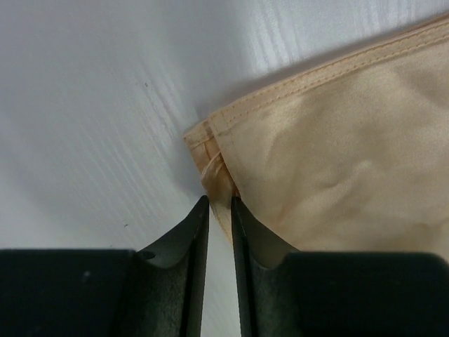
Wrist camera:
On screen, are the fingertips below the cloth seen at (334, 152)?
yes
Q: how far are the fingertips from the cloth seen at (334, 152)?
6.4 cm
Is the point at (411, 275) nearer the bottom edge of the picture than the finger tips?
yes
